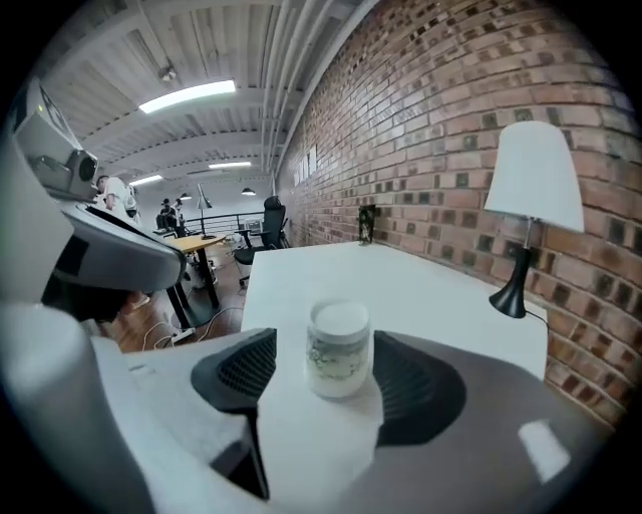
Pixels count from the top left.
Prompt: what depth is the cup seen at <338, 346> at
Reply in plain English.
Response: I'd say 0.4 ft.

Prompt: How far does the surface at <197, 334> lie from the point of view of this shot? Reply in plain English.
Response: The surface at <197, 334> sits about 3.3 ft away.

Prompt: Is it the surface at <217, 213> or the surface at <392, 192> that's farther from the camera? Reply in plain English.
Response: Looks like the surface at <217, 213>.

